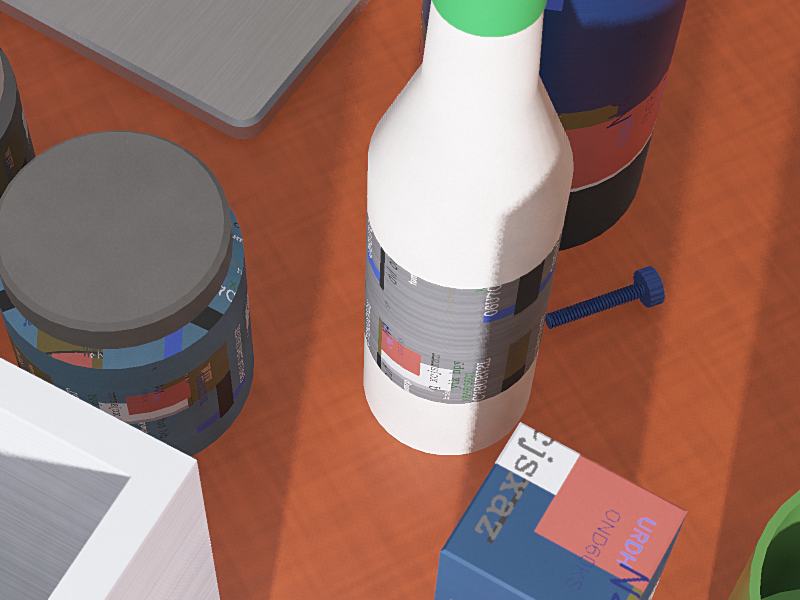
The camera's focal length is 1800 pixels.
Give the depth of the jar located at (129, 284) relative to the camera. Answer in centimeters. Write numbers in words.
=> Fifty-four centimetres.
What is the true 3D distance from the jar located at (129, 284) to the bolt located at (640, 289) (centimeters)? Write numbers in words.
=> Twenty centimetres.
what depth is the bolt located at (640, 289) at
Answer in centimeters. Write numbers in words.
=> Sixty-five centimetres.
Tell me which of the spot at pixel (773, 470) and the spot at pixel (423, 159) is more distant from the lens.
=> The spot at pixel (773, 470).
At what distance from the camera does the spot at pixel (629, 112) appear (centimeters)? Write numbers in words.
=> Sixty-one centimetres.
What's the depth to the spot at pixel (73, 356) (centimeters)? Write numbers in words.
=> Fifty-five centimetres.
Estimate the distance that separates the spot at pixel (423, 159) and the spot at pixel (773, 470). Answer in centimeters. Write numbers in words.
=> Twenty-one centimetres.
